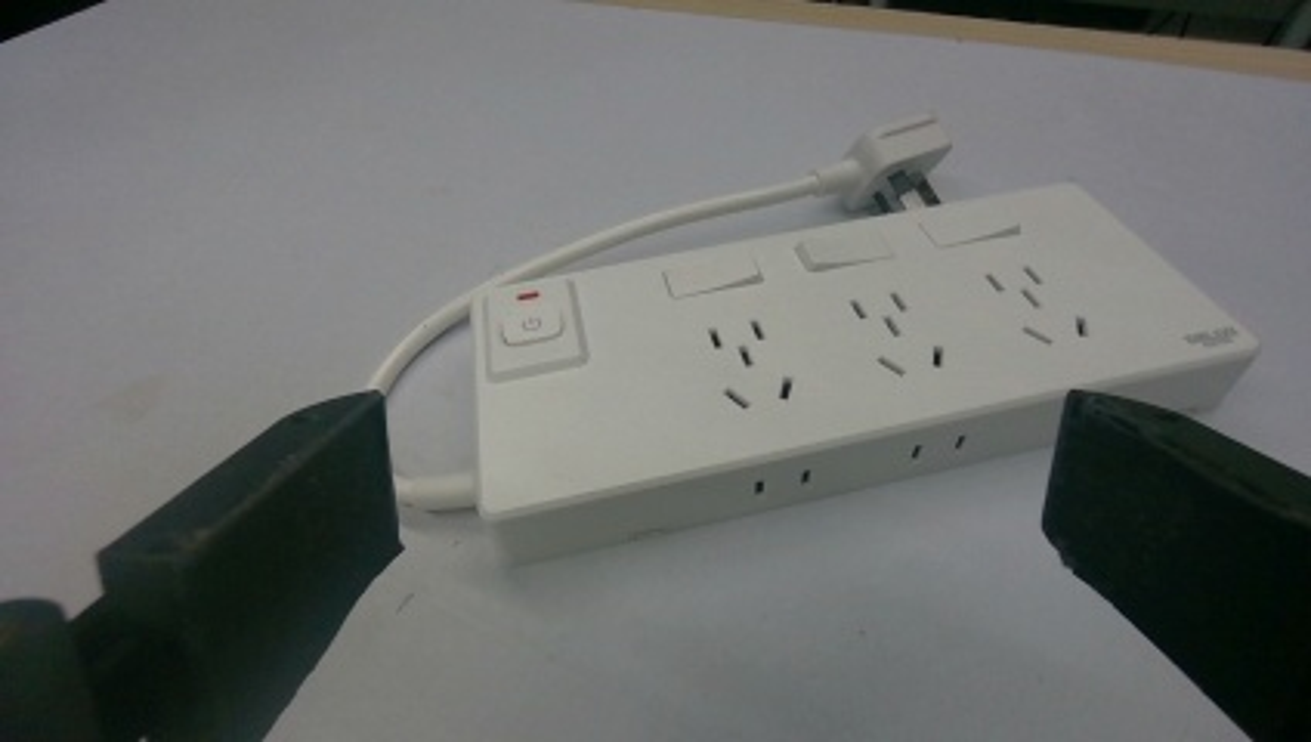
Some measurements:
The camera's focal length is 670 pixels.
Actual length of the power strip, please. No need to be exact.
My estimate is 8 in.
